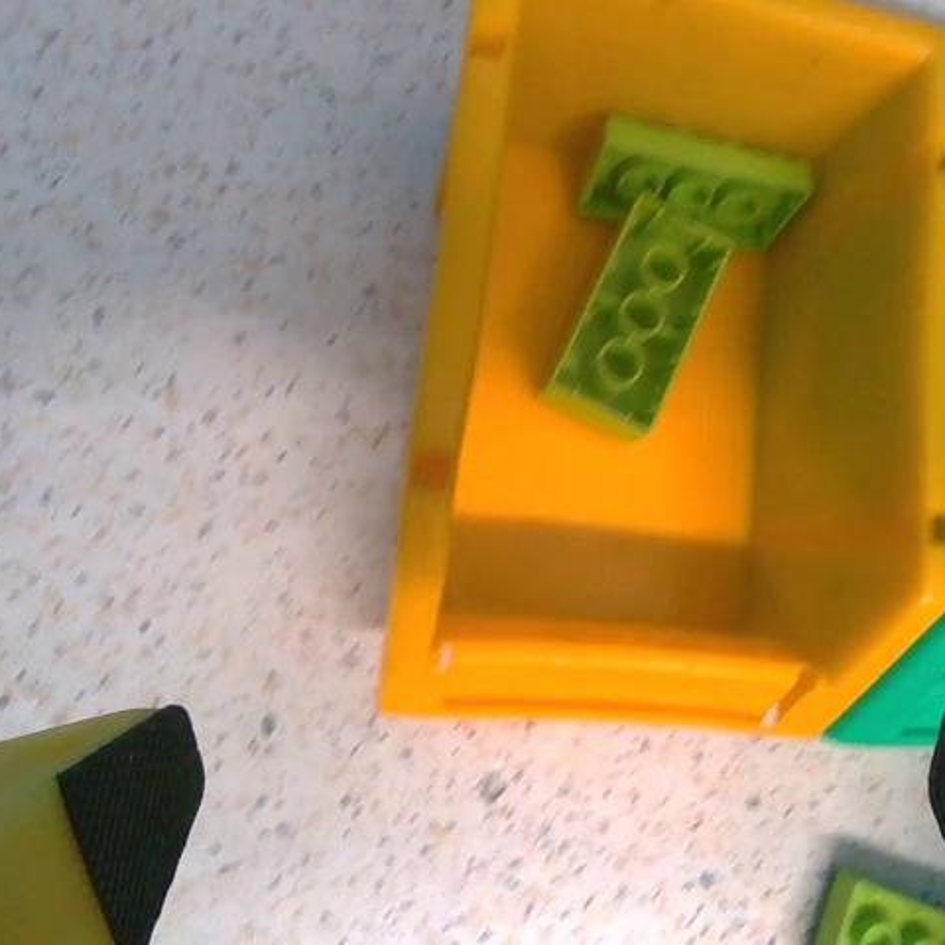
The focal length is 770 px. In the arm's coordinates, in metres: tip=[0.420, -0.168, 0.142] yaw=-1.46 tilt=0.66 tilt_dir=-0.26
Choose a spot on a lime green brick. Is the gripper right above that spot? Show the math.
Lime green brick: pixel (863, 914)
Spot straight below the gripper: (467, 668)
Gap right in the image: about 0.127 m
Gap up in the image: about -0.082 m
Image right, in the arm's axes = (cos(yaw), sin(yaw)) = (cos(-1.46), sin(-1.46)) = (0.111, -0.994)
Image up, in the arm's axes = (-sin(yaw), cos(yaw)) = (0.994, 0.111)
Move = gap right * image right + gap up * image up = 0.127 * (0.111, -0.994) + (-0.082) * (0.994, 0.111) = (-0.067, -0.135) m
Goal = tip + move = (0.420, -0.168) + (-0.067, -0.135) = (0.353, -0.303) m
Distance to move = sqrt((-0.067)^2 + (-0.135)^2) = 0.151 m
Lined up (within 0.02 m)? 0.151 >= 0.02, so no
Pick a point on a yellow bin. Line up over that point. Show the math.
Yellow bin: pixel (727, 569)
Spot straight below the gripper: (467, 668)
Gap right in the image: about 0.086 m
Gap up in the image: about 0.023 m
Image right, in the arm's axes = (cos(yaw), sin(yaw)) = (cos(-1.46), sin(-1.46)) = (0.111, -0.994)
Image up, in the arm's axes = (-sin(yaw), cos(yaw)) = (0.994, 0.111)
Move = gap right * image right + gap up * image up = 0.086 * (0.111, -0.994) + 0.023 * (0.994, 0.111) = (0.032, -0.083) m
Goal = tip + move = (0.420, -0.168) + (0.032, -0.083) = (0.452, -0.251) m
Distance to move = sqrt(0.032^2 + (-0.083)^2) = 0.089 m
Lined up before moving (within 0.02 m)? 0.089 >= 0.02, so no
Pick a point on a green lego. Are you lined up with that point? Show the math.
Green lego: pixel (741, 191)
Spot straight below the gripper: (467, 668)
Gap right in the image: about 0.080 m
Gap up in the image: about 0.133 m
Image right, in the arm's axes = (cos(yaw), sin(yaw)) = (cos(-1.46), sin(-1.46)) = (0.111, -0.994)
Image up, in the arm's axes = (-sin(yaw), cos(yaw)) = (0.994, 0.111)
Move = gap right * image right + gap up * image up = 0.080 * (0.111, -0.994) + 0.133 * (0.994, 0.111) = (0.141, -0.065) m
Goal = tip + move = (0.420, -0.168) + (0.141, -0.065) = (0.561, -0.233) m
Distance to move = sqrt(0.141^2 + (-0.065)^2) = 0.155 m
Lined up (within 0.02 m)? 0.155 >= 0.02, so no
